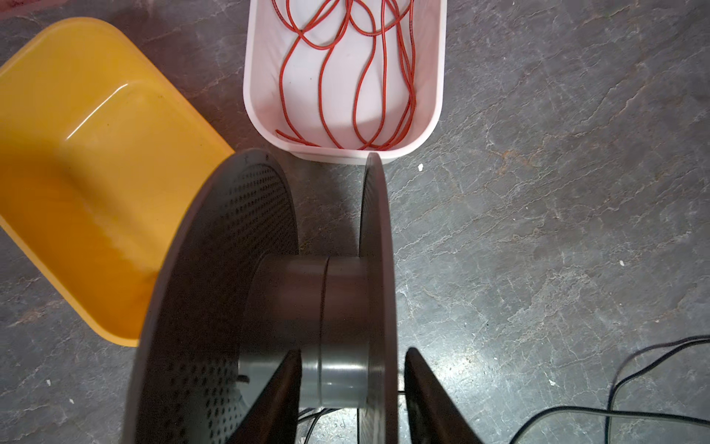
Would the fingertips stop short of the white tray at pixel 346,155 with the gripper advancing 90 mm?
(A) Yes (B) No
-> A
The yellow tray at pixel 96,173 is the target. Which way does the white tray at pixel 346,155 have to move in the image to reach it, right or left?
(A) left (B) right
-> A
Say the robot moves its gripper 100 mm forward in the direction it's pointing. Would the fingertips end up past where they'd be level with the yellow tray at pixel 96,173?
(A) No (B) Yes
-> A
